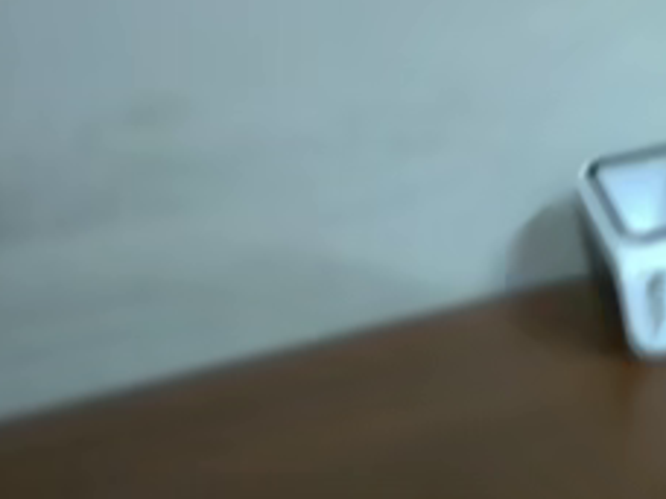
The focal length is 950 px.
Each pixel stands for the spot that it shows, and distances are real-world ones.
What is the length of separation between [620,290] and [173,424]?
28.0 centimetres

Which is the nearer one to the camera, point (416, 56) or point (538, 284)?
point (416, 56)

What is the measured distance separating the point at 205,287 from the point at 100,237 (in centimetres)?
7.2

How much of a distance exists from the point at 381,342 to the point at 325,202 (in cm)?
9.9

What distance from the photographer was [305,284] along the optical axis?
651mm

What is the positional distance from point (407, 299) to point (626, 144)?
0.605 feet

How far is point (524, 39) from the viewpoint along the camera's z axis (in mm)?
600

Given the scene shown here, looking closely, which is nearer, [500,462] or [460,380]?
[500,462]

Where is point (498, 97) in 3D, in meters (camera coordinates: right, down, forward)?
(0.109, -0.099, 0.612)

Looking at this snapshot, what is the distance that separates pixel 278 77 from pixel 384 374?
19.6cm

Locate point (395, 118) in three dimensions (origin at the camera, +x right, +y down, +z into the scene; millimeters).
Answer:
(42, -85, 615)

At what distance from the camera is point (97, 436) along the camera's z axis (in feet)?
2.01

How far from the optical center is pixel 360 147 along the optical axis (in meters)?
0.62

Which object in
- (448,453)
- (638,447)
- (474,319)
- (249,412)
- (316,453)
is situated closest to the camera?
(638,447)

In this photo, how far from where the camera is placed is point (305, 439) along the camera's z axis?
544 mm

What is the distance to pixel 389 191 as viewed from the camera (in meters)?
0.63

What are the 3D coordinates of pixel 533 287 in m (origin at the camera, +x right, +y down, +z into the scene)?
(0.141, 0.027, 0.653)

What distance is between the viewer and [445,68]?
605 millimetres

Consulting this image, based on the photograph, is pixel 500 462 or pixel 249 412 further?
pixel 249 412

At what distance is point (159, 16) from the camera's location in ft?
1.94

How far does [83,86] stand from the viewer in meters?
0.60

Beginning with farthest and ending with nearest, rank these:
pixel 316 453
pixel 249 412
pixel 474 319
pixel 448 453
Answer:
1. pixel 474 319
2. pixel 249 412
3. pixel 316 453
4. pixel 448 453

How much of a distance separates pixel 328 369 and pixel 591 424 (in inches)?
7.60
